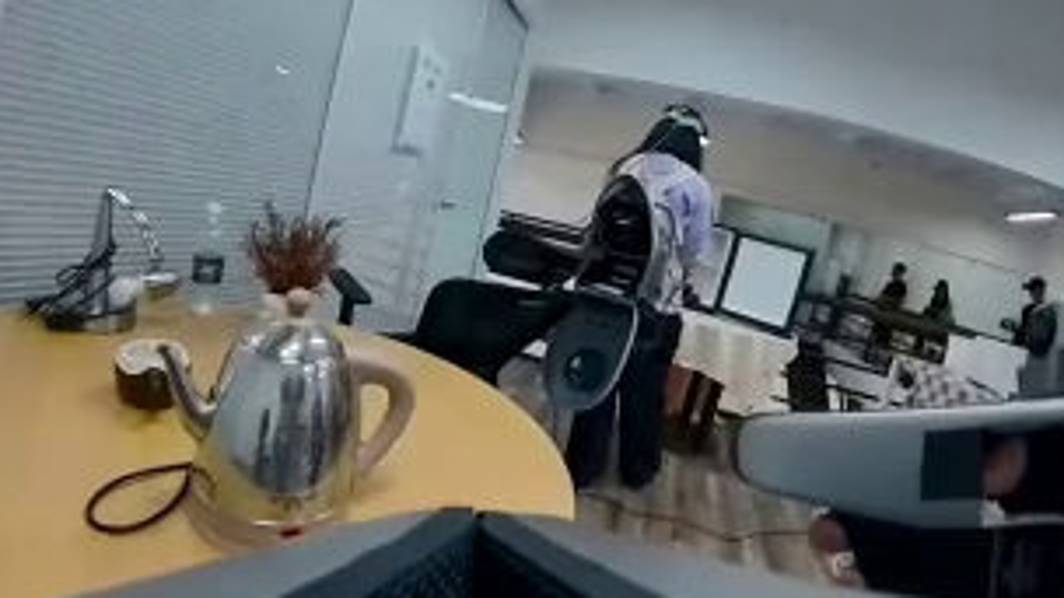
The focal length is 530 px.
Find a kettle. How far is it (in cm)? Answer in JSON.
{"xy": [281, 459], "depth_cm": 42.1}
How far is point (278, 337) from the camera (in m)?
0.441
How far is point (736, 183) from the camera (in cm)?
429.3
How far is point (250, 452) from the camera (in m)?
0.414
